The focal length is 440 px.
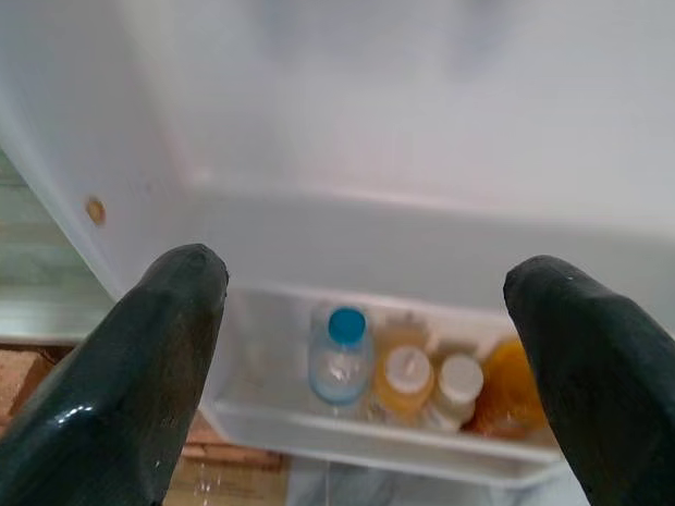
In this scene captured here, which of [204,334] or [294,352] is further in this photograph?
[294,352]

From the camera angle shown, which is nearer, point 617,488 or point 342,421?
point 617,488

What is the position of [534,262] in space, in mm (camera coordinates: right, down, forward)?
(43, 2, 97)

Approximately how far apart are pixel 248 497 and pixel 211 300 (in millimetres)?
749

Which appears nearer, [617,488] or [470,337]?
[617,488]

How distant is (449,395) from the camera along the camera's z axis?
0.397m

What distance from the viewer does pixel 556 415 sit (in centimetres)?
8.2

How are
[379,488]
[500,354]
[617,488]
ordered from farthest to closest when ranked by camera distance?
[379,488] > [500,354] > [617,488]

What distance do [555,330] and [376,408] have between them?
1.219 ft

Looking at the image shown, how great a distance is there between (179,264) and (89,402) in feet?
0.115

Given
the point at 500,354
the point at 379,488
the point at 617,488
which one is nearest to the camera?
the point at 617,488

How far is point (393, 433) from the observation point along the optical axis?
42.0cm

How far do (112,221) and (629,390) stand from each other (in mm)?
226

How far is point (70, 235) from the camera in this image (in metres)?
0.201

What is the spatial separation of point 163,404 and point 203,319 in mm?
19

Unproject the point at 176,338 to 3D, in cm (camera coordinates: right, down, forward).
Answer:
(-2.6, 1.4, 7.2)

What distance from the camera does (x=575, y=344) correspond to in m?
0.075

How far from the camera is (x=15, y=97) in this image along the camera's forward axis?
0.520 ft

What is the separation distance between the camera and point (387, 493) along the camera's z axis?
0.727 m

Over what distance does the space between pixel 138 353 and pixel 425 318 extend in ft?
1.154

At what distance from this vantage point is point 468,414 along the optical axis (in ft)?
1.368

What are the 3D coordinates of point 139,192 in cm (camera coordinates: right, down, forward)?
(-10.9, -3.4, 24.1)

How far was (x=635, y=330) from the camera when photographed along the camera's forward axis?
2.59 inches
